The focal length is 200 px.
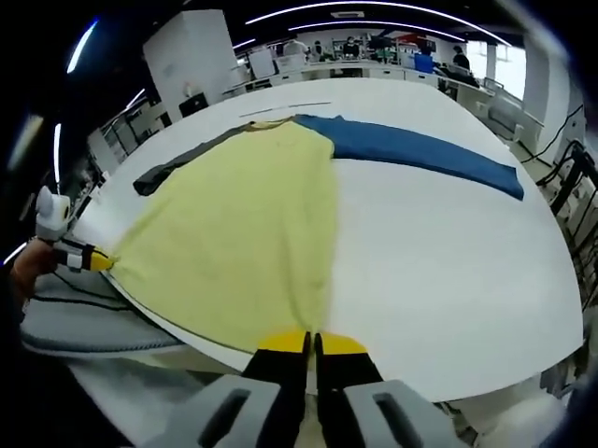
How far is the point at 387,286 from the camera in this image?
13.5 centimetres

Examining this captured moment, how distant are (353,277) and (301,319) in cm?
5.0

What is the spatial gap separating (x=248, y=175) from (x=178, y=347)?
224mm

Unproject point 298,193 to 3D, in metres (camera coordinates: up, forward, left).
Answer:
(0.050, 0.207, 0.011)

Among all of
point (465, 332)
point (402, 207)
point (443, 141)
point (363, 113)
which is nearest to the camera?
point (465, 332)

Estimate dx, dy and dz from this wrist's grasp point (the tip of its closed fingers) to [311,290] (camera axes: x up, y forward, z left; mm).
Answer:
(18, 13, 9)

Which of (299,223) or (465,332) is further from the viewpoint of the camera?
(299,223)

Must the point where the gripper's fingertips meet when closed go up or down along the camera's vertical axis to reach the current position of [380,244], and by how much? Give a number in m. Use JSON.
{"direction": "up", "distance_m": 0.052}

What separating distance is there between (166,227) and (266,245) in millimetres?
172

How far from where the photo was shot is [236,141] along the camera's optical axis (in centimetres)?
35.1

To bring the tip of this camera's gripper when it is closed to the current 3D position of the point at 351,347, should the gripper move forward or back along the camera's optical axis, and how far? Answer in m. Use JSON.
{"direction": "back", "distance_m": 0.043}

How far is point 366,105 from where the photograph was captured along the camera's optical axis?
0.39 meters

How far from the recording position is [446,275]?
12.8 cm

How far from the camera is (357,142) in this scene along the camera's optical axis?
0.850ft

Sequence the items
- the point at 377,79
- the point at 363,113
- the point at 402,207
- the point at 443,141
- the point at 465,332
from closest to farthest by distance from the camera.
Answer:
the point at 465,332 < the point at 402,207 < the point at 443,141 < the point at 363,113 < the point at 377,79

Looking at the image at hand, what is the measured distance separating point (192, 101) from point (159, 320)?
2932mm

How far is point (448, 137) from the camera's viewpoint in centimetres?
26.0

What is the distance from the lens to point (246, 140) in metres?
0.34

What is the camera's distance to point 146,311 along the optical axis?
15.2 cm

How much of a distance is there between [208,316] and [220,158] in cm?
29.0

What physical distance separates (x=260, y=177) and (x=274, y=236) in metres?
0.10

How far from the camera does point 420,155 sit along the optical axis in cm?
22.4

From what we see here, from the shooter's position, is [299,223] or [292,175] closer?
[299,223]

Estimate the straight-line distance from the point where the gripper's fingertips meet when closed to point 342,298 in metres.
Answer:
0.02

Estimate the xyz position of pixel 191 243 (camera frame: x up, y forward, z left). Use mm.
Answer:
(-4, 195, 134)

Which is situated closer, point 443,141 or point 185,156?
point 443,141

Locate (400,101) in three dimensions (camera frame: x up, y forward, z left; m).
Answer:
(0.392, 0.411, -0.257)
